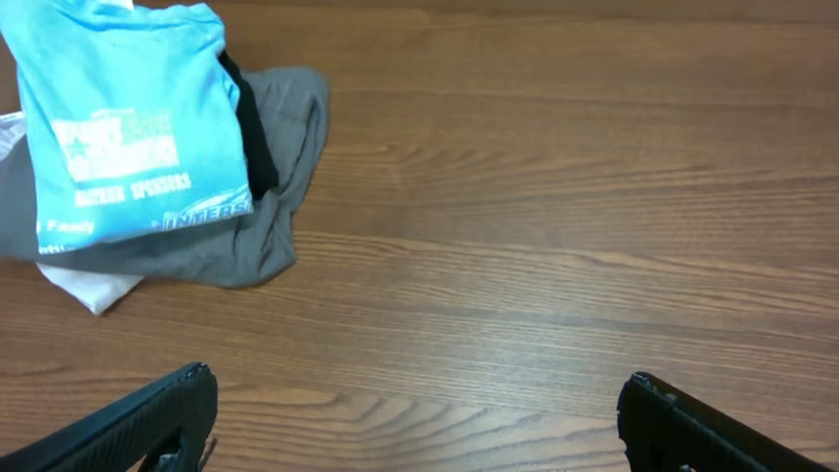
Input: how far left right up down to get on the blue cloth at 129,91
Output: Left by 24.8 centimetres / up by 2.6 centimetres
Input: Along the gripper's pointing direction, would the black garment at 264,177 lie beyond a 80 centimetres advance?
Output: No
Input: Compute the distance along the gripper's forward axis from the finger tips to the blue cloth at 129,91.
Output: 30.5 centimetres
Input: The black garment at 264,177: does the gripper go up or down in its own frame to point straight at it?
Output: Down
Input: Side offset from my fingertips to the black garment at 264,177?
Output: Left by 15.6 centimetres
